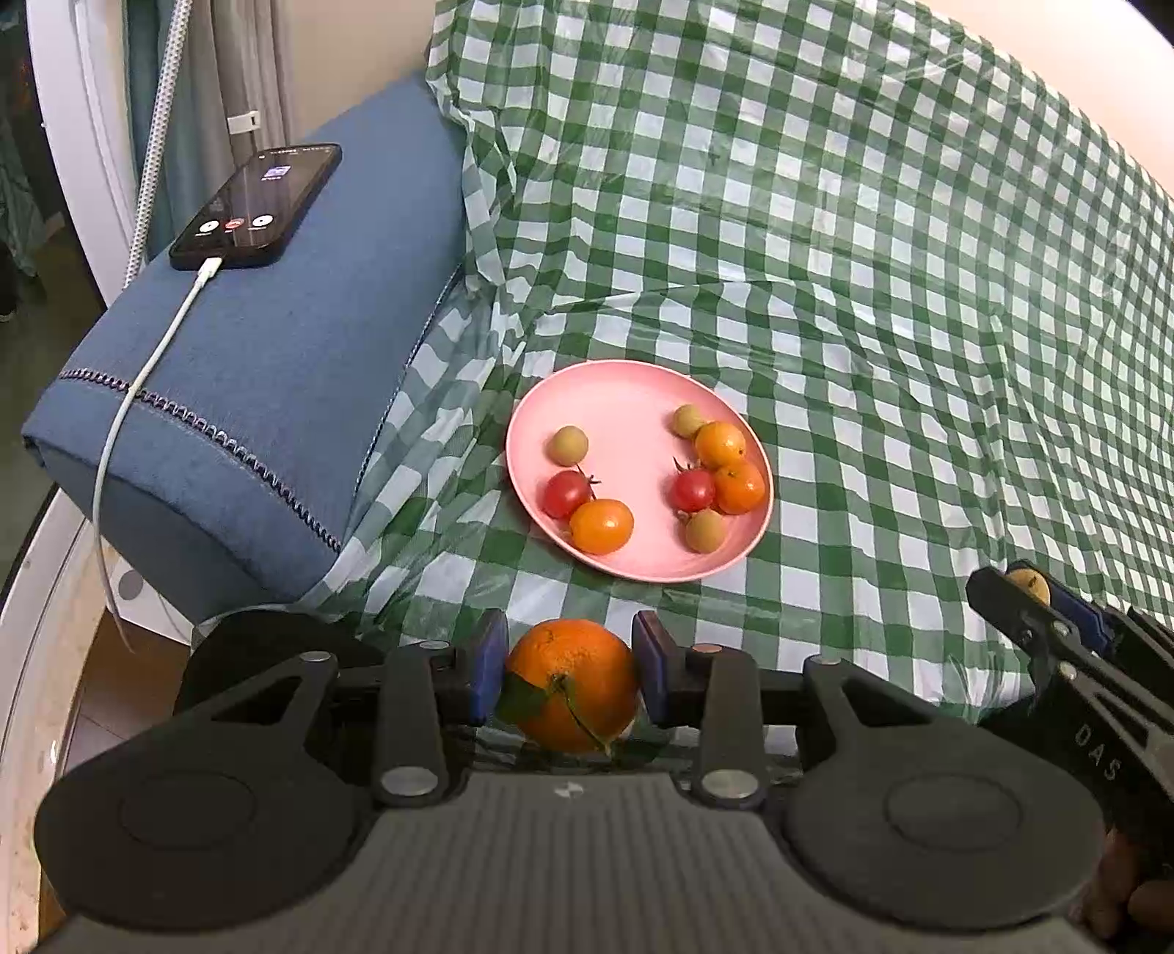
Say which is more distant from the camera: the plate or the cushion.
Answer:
the plate
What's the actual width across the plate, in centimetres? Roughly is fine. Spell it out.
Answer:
twenty centimetres
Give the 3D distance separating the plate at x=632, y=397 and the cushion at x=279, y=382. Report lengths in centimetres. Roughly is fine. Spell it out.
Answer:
twenty-eight centimetres
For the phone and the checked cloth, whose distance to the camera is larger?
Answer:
the checked cloth
